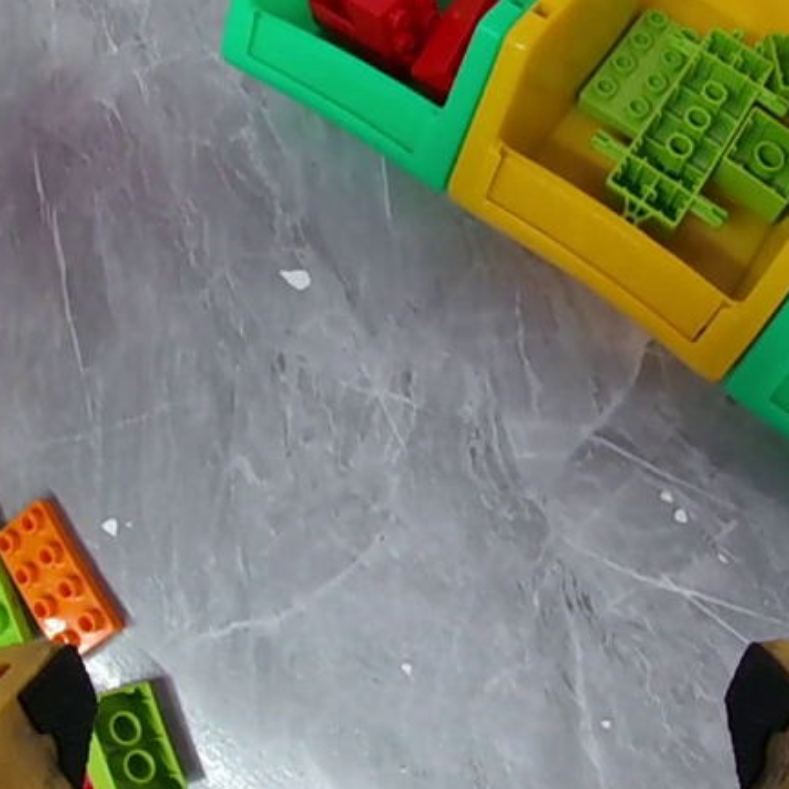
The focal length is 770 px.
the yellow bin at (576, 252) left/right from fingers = right by 0.058 m
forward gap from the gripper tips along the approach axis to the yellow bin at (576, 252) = 0.183 m
